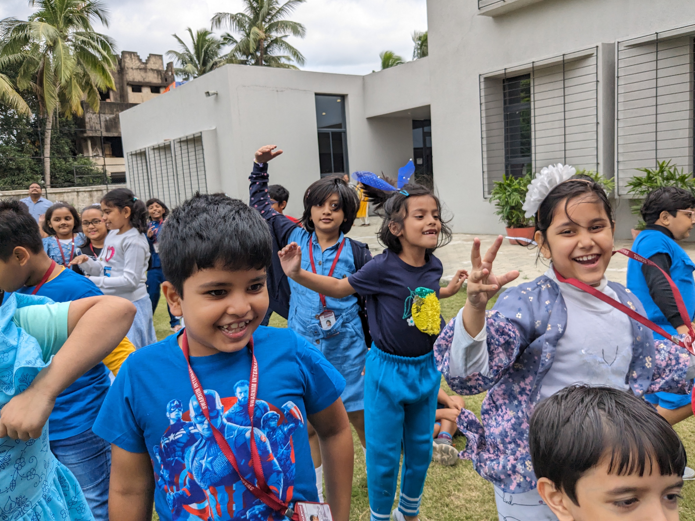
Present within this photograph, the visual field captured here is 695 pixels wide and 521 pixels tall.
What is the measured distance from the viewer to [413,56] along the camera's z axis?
22414 millimetres

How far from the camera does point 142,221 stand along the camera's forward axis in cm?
417

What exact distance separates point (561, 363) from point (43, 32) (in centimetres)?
2289

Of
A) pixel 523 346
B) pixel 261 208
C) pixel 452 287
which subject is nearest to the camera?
pixel 523 346

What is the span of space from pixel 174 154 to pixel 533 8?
35.7 feet

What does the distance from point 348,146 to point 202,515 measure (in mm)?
13776

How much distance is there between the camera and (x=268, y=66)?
982 inches

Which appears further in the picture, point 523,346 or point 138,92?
point 138,92

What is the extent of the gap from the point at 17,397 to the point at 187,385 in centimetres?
41

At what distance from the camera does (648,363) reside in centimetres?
161

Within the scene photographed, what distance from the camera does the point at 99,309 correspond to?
4.54ft

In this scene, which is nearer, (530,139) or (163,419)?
(163,419)

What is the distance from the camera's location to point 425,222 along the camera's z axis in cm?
237

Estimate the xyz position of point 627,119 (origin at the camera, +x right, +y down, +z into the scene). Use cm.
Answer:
(487, -245, 878)

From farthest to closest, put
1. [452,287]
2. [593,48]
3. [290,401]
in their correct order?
[593,48]
[452,287]
[290,401]

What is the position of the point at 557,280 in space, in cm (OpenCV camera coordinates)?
(69, 6, 164)

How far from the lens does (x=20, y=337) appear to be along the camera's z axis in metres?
1.28

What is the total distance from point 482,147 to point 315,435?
30.0 feet

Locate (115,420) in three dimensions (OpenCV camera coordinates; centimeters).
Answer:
(-54, 37, 118)

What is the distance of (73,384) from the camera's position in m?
1.88

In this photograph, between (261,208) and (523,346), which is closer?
(523,346)

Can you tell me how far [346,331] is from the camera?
8.94 feet

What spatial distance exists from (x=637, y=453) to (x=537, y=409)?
0.24 meters
